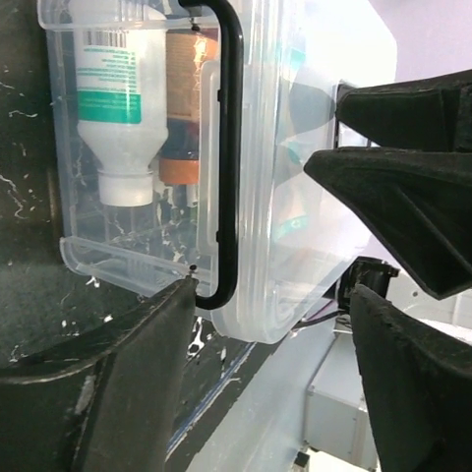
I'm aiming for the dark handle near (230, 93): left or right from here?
Confirmed: left.
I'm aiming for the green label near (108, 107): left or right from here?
Confirmed: left.
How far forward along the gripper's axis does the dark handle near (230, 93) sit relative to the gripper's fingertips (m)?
0.033 m in the pointing direction.
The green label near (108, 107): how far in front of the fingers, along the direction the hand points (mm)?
About 87 mm, forward only.
